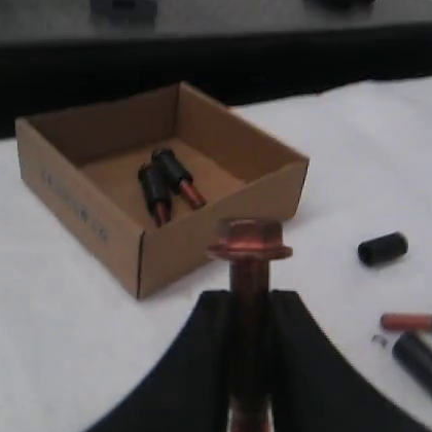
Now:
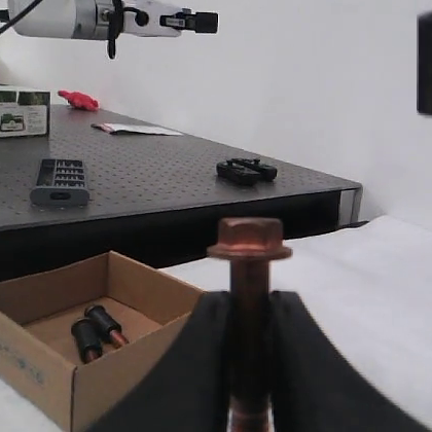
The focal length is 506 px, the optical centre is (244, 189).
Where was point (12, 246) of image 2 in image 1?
[71, 64]
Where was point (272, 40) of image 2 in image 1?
out of view
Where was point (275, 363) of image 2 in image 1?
on the gripper
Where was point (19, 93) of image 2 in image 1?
out of view
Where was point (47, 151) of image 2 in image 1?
out of view
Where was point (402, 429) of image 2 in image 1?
on the gripper
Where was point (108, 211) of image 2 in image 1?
[178, 30]
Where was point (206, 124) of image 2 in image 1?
out of view
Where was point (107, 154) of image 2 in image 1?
out of view
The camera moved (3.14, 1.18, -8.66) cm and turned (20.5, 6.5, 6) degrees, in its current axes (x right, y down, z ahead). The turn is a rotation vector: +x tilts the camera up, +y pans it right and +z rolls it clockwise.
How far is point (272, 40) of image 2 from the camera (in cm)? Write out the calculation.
Same point in image 1: out of view, so can't triangulate
Depth ≈ 111.0 cm
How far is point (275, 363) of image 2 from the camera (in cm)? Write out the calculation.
Same point in image 1: it moves with the camera, so can't triangulate
Depth ≈ 9.9 cm
